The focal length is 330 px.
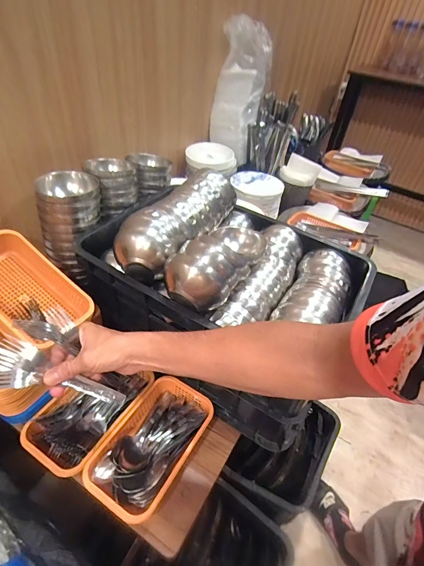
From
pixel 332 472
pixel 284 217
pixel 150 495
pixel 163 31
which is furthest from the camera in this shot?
pixel 332 472

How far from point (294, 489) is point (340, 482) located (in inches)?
15.61

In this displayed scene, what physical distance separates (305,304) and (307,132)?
1123 mm

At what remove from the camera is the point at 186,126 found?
1058 millimetres

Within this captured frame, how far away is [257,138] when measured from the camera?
3.829ft

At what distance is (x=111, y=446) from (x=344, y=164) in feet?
4.682

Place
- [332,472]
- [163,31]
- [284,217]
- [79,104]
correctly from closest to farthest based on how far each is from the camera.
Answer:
[79,104], [163,31], [284,217], [332,472]

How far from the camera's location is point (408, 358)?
25.5cm

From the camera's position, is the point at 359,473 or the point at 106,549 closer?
the point at 106,549

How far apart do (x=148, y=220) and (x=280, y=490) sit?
34.52 inches

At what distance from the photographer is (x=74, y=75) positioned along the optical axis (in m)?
0.682

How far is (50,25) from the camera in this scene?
60.2cm

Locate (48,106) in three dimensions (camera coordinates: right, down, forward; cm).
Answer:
(-32.8, -35.3, 65.2)

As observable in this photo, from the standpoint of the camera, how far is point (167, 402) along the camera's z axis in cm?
65.5

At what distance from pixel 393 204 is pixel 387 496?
5.981 feet

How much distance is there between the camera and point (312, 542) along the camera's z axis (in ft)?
3.576

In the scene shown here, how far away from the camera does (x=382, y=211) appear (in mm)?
2406

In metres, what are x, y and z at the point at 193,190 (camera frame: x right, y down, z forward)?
(-0.035, -0.179, 0.636)

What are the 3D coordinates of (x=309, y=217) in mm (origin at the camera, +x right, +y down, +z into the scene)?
(323, -218, 1084)

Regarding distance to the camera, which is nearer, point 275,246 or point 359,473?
point 275,246

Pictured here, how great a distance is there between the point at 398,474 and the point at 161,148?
1.490m

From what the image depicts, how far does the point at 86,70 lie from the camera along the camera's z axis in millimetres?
703

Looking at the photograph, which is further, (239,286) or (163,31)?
(163,31)
